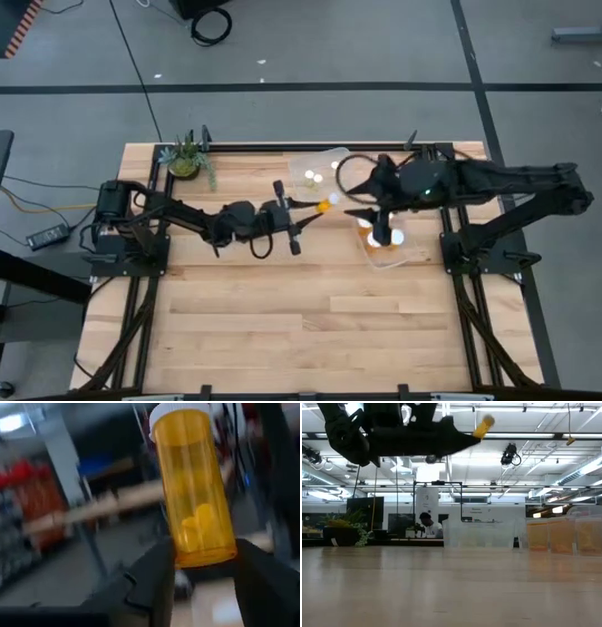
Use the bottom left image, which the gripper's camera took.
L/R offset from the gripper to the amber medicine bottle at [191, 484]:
left: 0.7 cm
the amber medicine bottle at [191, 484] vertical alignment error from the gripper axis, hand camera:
up: 2.6 cm
